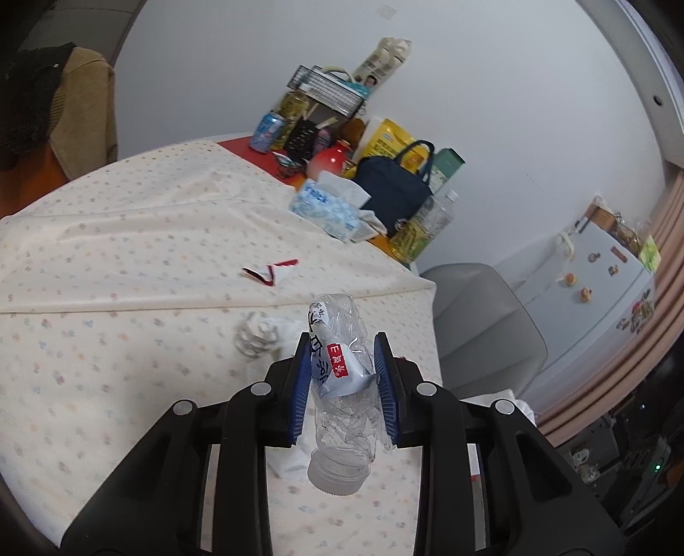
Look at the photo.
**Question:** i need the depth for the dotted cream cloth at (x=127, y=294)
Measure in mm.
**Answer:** 183 mm

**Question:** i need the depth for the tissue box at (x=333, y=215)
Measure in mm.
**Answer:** 499 mm

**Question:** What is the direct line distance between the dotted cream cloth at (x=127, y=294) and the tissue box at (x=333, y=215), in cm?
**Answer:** 38.8 cm

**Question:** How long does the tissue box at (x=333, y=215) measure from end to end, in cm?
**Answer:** 13.4 cm

